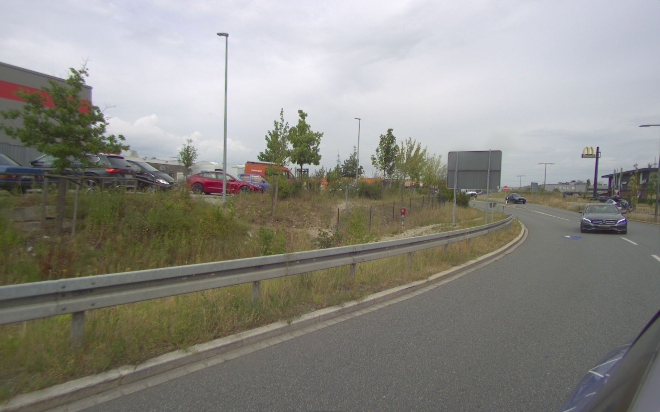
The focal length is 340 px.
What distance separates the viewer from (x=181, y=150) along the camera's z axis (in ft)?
112

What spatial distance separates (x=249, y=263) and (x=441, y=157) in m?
25.1

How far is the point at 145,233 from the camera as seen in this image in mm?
11385

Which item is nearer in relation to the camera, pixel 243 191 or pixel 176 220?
pixel 176 220

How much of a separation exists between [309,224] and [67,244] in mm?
9189

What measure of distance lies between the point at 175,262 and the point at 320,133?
12.5 m

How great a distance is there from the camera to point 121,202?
38.7 ft

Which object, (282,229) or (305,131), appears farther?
(305,131)

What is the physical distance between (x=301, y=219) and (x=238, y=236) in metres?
3.28

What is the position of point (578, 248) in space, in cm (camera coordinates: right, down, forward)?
(823, 146, 1112)

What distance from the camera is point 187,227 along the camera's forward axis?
12.8m

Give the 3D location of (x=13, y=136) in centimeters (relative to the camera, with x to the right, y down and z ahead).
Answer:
(-839, -170, 917)

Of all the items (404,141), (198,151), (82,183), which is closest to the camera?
(82,183)

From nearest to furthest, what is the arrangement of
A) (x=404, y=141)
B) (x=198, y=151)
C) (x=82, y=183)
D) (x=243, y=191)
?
(x=82, y=183) < (x=243, y=191) < (x=404, y=141) < (x=198, y=151)

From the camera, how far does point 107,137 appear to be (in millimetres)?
9944

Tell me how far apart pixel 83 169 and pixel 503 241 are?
14665mm

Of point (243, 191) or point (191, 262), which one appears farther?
point (243, 191)

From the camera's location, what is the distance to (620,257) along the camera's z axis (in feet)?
30.2

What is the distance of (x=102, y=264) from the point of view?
938 cm

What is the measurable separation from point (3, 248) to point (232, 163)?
29938 mm

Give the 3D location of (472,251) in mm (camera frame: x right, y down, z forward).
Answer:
(4268, 1375, 9910)

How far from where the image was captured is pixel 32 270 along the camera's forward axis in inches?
303

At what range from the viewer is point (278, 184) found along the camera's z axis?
733 inches
